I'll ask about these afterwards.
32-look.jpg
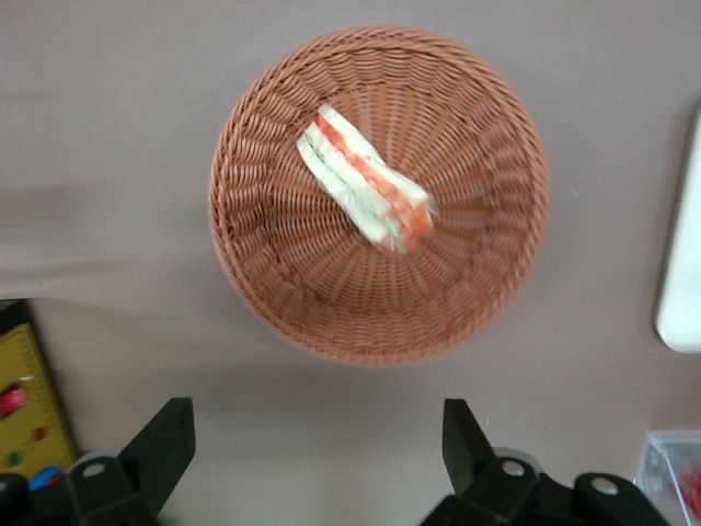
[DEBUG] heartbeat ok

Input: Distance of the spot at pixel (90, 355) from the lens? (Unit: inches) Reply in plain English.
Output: Along the camera's viewing axis, the spot at pixel (90, 355) is 18.5 inches out.
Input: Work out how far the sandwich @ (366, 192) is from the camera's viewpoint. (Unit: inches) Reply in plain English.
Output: The distance from the camera to the sandwich @ (366, 192) is 13.1 inches.
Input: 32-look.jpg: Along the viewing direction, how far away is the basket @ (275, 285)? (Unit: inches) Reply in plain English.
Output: From the lens, the basket @ (275, 285) is about 16.3 inches away.
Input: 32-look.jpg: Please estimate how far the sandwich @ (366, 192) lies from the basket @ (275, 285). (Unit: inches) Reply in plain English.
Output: A string stretched from the sandwich @ (366, 192) to the basket @ (275, 285) would measure 5.5 inches.
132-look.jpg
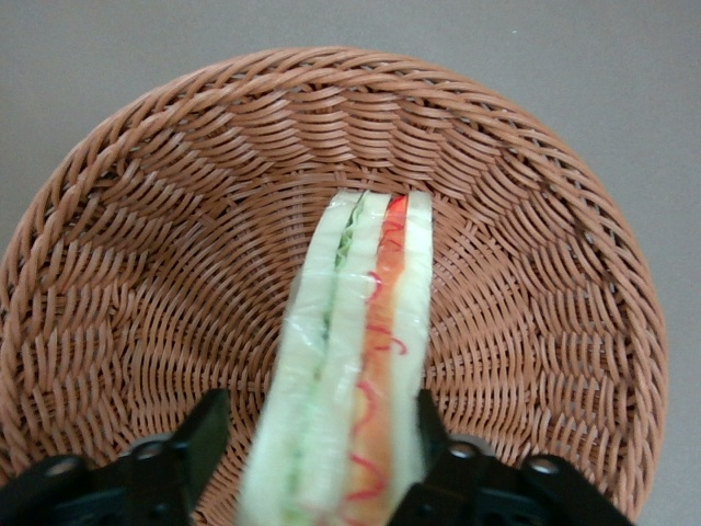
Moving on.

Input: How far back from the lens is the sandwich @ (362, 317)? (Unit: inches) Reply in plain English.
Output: The range from the camera to the sandwich @ (362, 317) is 6.5 inches.
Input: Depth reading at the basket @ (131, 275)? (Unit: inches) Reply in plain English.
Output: The image puts the basket @ (131, 275) at a depth of 8.3 inches.
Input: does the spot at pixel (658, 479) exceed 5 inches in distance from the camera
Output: Yes.
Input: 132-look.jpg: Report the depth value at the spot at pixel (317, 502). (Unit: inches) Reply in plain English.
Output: The distance between the camera and the spot at pixel (317, 502) comes out to 5.3 inches.
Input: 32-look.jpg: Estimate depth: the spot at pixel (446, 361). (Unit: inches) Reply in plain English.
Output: Measured from the camera, the spot at pixel (446, 361) is 18.6 inches away.
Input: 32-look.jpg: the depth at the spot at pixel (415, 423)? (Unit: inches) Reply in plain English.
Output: The distance from the camera to the spot at pixel (415, 423) is 19.7 inches.
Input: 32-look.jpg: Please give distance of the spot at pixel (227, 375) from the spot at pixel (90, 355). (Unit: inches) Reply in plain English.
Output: The straight-line distance between the spot at pixel (227, 375) and the spot at pixel (90, 355) is 6.0 inches.
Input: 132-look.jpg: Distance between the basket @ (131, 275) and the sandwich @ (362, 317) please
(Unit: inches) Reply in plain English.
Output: The distance from the basket @ (131, 275) to the sandwich @ (362, 317) is 4.9 inches.
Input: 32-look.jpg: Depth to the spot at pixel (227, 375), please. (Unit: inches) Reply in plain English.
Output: The spot at pixel (227, 375) has a depth from the camera of 18.8 inches.
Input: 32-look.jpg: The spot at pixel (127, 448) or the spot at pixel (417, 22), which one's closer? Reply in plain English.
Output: Of the spot at pixel (417, 22) and the spot at pixel (127, 448), the lower depth value goes to the spot at pixel (127, 448).
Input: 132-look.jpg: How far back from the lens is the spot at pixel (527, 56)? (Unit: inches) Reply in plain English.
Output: From the lens, the spot at pixel (527, 56) is about 8.4 inches away.
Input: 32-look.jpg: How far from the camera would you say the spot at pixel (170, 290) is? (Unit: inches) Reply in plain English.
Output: The spot at pixel (170, 290) lies at roughly 17.5 inches from the camera.
